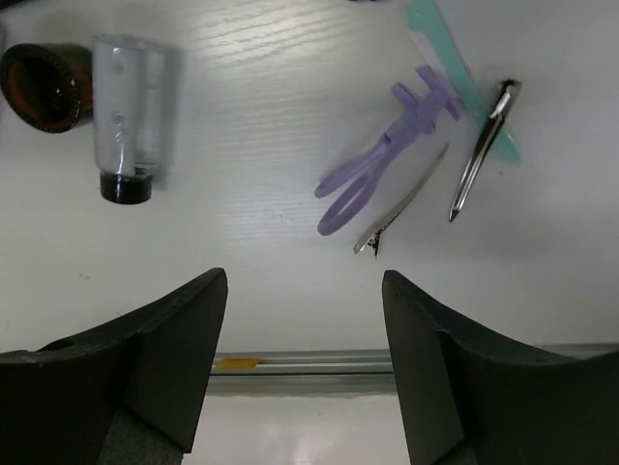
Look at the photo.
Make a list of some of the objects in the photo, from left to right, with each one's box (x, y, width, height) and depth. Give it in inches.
brown glass jar: [0, 44, 93, 89], 7.9 in
clear plastic bottle: [93, 35, 74, 169], 7.5 in
purple plastic clip: [314, 66, 146, 170], 8.4 in
teal plastic spatula: [407, 0, 114, 164], 7.6 in

